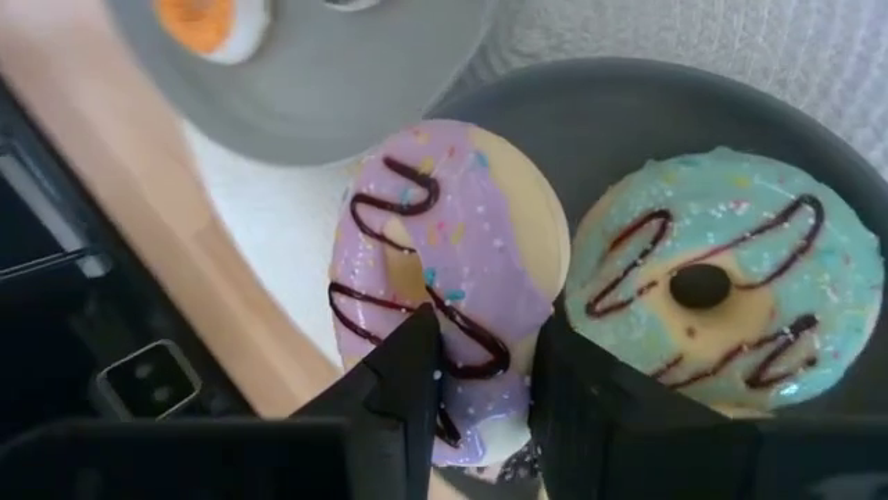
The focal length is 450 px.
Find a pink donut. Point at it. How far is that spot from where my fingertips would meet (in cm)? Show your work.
Where the fingertips would meet: pixel (487, 325), depth ≈ 10.9 cm
Pink donut: pixel (423, 186), depth ≈ 9.9 cm
Forward = object depth − fingertip depth = 9.9 − 10.9 = -1.0 cm
Right of the fingertips ≈ -1.5 cm
Down from the fingertips ≈ -3.2 cm
Straight-line distance = √(forward² + right² + down²) = √((-1.0)² + (-1.5)² + (-3.2)²) = 3.7 cm
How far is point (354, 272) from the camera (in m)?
0.12
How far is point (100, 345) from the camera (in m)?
0.28
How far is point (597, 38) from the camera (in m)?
0.15
